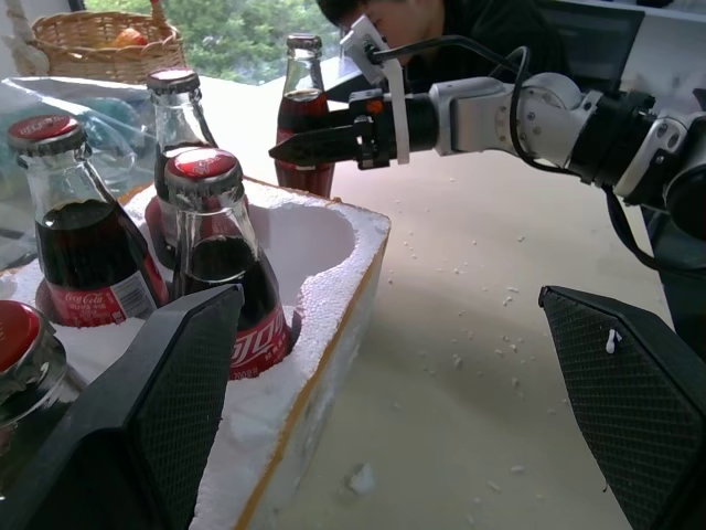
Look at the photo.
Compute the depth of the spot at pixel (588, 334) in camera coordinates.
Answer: 8.3 centimeters
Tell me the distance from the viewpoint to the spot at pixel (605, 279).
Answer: 40.5 centimeters
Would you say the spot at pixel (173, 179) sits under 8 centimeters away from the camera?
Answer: No
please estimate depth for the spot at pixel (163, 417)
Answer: 6.3 centimeters
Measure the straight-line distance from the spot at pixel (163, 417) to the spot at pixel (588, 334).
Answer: 7.6 centimeters
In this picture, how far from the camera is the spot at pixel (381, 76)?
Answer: 33.6 centimeters
